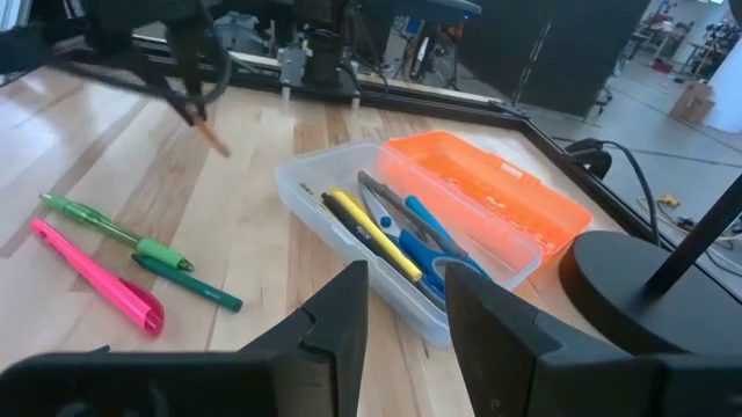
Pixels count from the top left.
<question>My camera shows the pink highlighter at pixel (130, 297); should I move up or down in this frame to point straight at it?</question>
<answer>Down.</answer>
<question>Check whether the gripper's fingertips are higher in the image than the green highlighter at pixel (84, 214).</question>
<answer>No.</answer>
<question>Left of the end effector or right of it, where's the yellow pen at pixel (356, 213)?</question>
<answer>Left.</answer>
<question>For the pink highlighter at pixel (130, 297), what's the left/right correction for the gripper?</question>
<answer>Left by 15.6 cm.</answer>
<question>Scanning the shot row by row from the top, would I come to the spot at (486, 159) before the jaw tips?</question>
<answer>Yes.</answer>
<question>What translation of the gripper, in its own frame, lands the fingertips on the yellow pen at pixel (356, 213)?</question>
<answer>Left by 2.5 cm, down by 6.5 cm, forward by 21.8 cm.</answer>
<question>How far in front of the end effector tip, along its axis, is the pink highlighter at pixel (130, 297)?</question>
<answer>9.7 cm.</answer>
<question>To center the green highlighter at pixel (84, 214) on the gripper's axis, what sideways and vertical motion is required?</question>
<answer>Left by 22.3 cm, down by 4.4 cm.</answer>
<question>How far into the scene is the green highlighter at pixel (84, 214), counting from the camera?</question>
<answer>27.6 cm.</answer>
